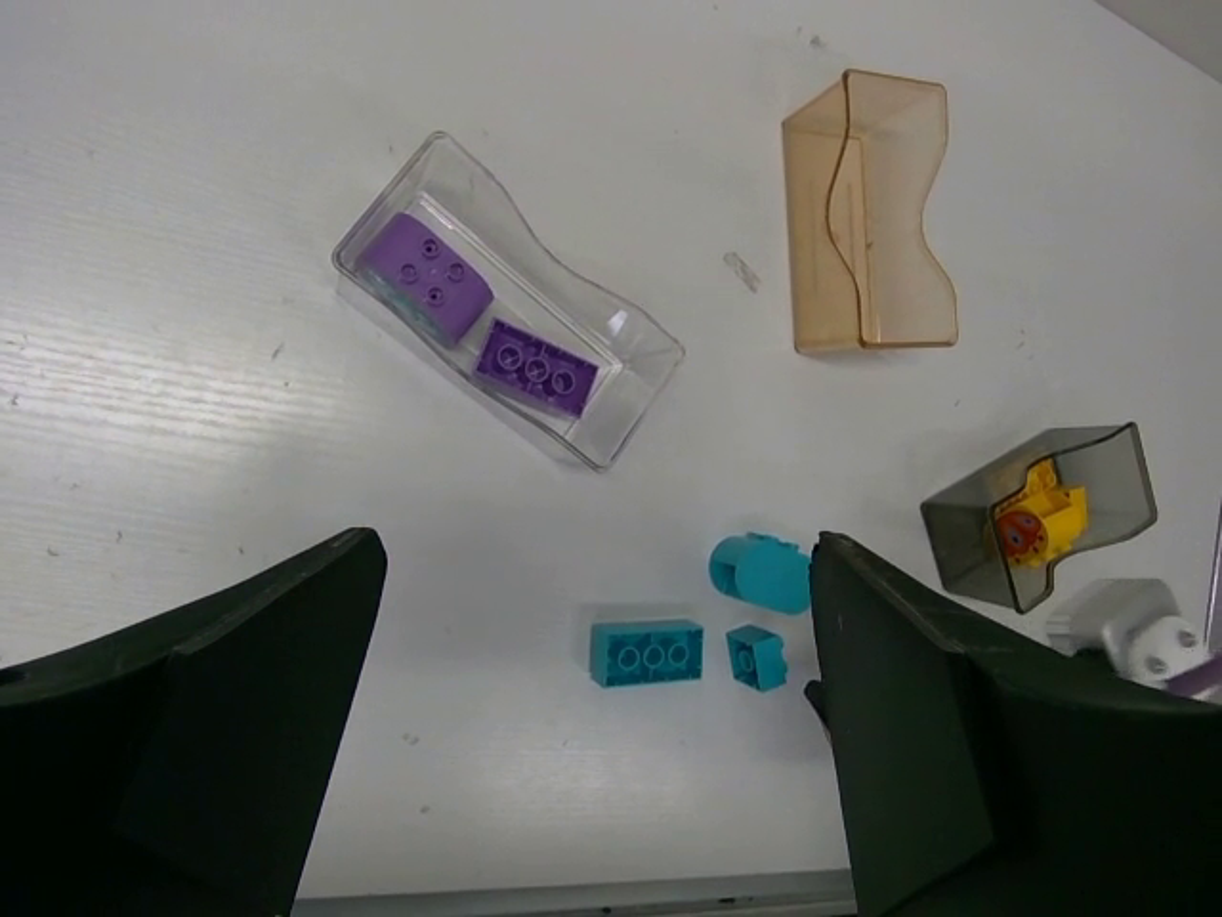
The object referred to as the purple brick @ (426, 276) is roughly 2 in long.
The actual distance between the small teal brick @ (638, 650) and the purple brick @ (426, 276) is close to 9 in.
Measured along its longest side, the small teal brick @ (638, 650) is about 3 in.
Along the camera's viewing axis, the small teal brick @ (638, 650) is 17 in out.
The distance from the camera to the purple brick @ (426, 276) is 14 in.
